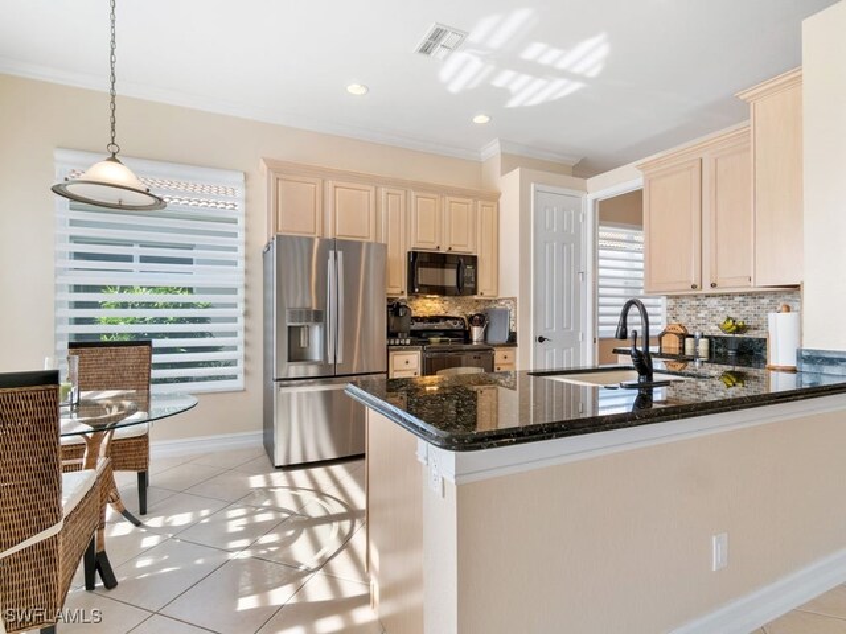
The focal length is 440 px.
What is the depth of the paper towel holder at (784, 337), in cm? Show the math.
Edge pixels: (784, 303), (784, 371)
Real span ≈ 37.9 cm
Span in pixels = 371 - 303 = 68 px
Distance from the camera = focal length * real span / span in pixels = 440 * 37.9 / 68 = 245.2 cm
